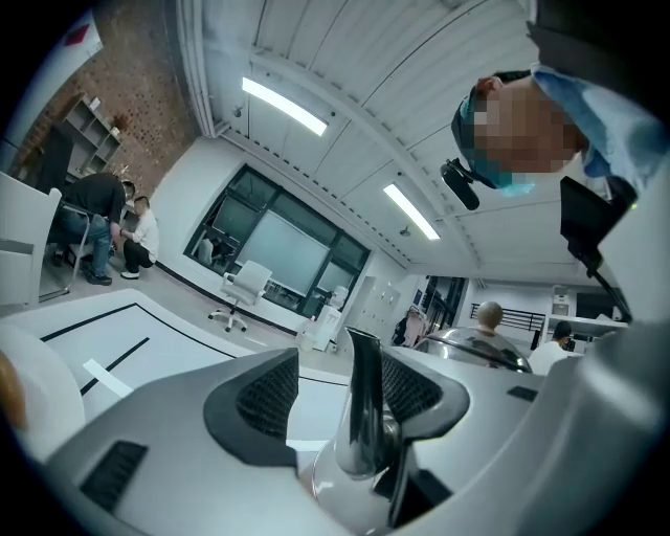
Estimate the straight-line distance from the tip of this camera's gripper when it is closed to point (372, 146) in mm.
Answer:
2353

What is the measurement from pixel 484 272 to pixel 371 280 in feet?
7.598

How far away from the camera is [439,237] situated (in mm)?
2172

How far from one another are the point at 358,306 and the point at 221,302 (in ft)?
8.840

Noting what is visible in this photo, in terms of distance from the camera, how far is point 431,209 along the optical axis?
220.8 centimetres

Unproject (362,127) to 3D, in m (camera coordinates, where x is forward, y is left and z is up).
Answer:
(1.328, -0.263, 1.526)

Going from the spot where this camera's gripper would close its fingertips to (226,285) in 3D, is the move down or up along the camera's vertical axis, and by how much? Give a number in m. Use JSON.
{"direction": "down", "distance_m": 0.138}

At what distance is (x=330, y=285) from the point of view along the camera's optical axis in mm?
3666

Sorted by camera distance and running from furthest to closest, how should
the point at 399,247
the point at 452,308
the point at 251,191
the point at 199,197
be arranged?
the point at 452,308
the point at 399,247
the point at 251,191
the point at 199,197

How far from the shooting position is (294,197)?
3254 mm

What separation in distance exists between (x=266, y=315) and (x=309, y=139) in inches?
123.87

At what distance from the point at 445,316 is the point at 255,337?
6.192m

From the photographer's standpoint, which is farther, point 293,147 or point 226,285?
point 293,147

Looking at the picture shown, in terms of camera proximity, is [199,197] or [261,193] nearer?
[199,197]

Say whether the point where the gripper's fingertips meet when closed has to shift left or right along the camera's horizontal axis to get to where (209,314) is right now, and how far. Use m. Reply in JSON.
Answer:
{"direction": "left", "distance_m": 1.700}

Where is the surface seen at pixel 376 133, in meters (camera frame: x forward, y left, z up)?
(1.336, -0.405, 1.451)

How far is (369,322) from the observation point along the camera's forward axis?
3240 millimetres

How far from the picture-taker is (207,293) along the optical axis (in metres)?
2.425

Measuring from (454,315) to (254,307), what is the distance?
658.0 centimetres

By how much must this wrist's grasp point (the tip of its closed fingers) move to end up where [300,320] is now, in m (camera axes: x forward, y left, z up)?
(3.075, 0.776, -0.988)

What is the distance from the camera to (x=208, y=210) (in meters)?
2.449

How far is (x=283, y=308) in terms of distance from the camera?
304.8cm

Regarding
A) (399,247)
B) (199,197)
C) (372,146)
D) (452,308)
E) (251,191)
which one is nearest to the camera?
(372,146)

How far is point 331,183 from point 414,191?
1.536 m

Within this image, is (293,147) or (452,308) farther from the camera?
(452,308)

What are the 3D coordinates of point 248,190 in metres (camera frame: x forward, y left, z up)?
(2.836, 1.852, 1.690)

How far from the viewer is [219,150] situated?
2200 mm
